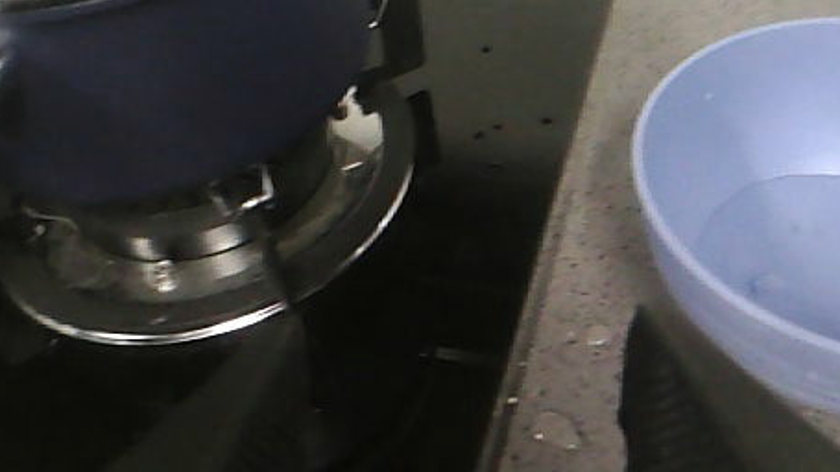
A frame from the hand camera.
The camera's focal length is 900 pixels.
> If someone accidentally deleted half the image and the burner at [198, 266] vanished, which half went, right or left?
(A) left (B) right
A
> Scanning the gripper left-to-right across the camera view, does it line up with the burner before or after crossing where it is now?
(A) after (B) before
B
